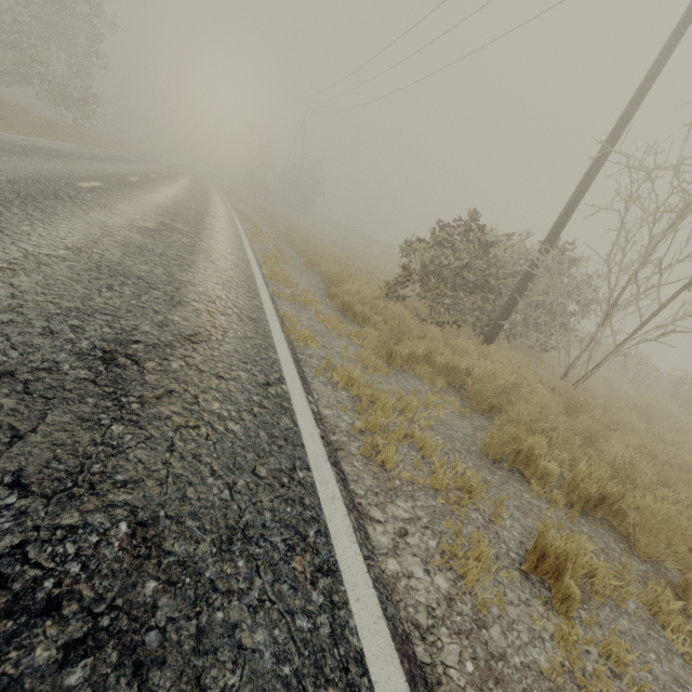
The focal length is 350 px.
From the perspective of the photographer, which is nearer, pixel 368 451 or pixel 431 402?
pixel 368 451

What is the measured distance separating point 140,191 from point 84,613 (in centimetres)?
1143

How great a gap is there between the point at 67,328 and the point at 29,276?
36.6 inches

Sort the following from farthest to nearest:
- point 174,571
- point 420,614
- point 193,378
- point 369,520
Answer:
1. point 193,378
2. point 369,520
3. point 420,614
4. point 174,571

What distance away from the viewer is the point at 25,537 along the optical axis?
49.3 inches

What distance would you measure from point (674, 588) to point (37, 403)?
191 inches

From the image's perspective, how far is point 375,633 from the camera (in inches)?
58.9

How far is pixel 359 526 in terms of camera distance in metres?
2.07

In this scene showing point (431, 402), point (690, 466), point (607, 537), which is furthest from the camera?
point (690, 466)

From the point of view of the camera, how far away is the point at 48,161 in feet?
28.3

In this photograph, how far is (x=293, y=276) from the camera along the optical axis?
885 centimetres

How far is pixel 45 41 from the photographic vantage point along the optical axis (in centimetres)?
2125

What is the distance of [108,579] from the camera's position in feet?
4.09

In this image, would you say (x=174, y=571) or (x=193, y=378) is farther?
(x=193, y=378)

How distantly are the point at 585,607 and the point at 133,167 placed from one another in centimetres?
2132

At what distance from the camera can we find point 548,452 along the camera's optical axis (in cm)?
488

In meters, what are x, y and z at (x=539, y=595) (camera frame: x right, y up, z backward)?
(1.27, -1.63, -2.27)

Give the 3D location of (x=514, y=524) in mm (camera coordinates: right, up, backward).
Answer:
(1390, -1480, -2861)

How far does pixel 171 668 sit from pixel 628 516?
13.7 feet

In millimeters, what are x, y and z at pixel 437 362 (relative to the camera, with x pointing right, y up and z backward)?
(1473, -270, -5578)

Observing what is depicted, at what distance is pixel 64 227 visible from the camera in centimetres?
445

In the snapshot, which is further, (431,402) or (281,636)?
(431,402)
